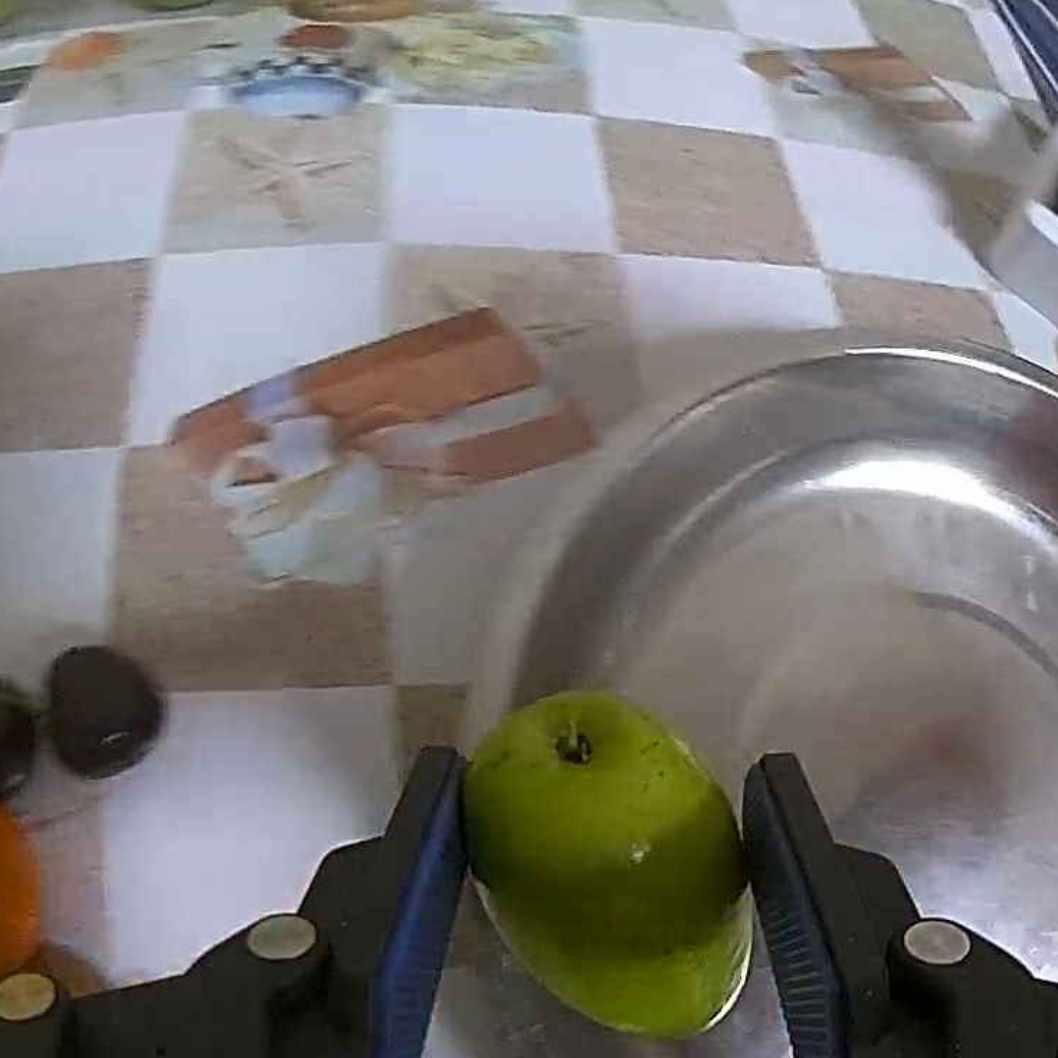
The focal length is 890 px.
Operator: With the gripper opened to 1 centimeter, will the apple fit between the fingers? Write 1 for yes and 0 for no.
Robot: 0
